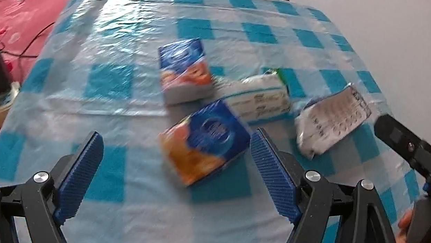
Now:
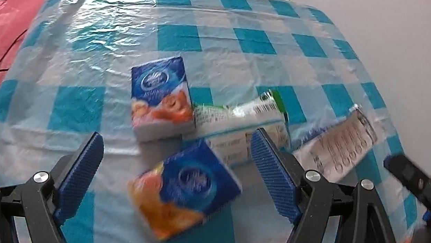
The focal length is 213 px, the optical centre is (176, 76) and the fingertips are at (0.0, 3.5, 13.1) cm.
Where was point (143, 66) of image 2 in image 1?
[168, 46]
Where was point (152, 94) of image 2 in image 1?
[178, 64]
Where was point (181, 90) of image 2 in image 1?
[201, 62]
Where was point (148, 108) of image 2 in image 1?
[175, 75]
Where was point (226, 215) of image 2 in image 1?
[241, 166]
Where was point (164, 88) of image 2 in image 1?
[187, 60]
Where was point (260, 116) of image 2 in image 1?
[266, 83]
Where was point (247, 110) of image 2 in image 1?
[255, 79]
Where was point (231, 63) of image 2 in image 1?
[240, 49]
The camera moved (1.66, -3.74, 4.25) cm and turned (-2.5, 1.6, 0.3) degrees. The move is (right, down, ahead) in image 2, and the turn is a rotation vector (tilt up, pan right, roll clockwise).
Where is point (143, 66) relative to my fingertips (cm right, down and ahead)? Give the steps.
Match in image 1: (168, 46)
Lens distortion: small
With the camera's turn undone = (168, 46) rotated by (2.5, -1.6, -0.3) degrees = (162, 36)
Disparity in y = 36 - 66 = -30 px
Pixels from centre = 36 - 76 = -40 px
Depth = (focal length · move down - pixels from centre · move ahead) / disparity = (213 · (-3.74) - (-40) · 4.25) / (-30) = (-796.62 - (-170)) / (-30) = -626.62 / (-30) = 20.9 cm
Right of the camera = (x - centre x) · depth / focal length = (143 - 176) · 20.9 / 213 = -3.2 cm
Down from the camera = (y - centre y) · depth / focal length = (66 - 76) · 20.9 / 213 = -1.0 cm
Offset = (right, down, depth) - fingertips = (-3.2, -1.0, 20.9) - (0.0, 3.5, 13.1) = (-3.2, -4.5, 7.8) cm
Between the fingers? no
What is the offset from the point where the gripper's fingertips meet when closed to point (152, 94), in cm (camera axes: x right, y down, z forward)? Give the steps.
Match in image 1: (178, 64)
Lens distortion: small
With the camera's turn undone = (178, 64) rotated by (2.5, -1.6, -0.3) degrees = (172, 55)
Disparity in y = 55 - 94 = -39 px
Pixels from centre = 55 - 76 = -21 px
Depth = (focal length · move down - pixels from centre · move ahead) / disparity = (213 · (-3.74) - (-21) · 4.25) / (-39) = (-796.62 - (-89.25)) / (-39) = -707.37 / (-39) = 18.1 cm
Right of the camera = (x - centre x) · depth / focal length = (152 - 176) · 18.1 / 213 = -2.0 cm
Down from the camera = (y - centre y) · depth / focal length = (94 - 76) · 18.1 / 213 = 1.5 cm
Offset = (right, down, depth) - fingertips = (-2.0, 1.5, 18.1) - (0.0, 3.5, 13.1) = (-2.0, -2.0, 5.0) cm
Between the fingers? no
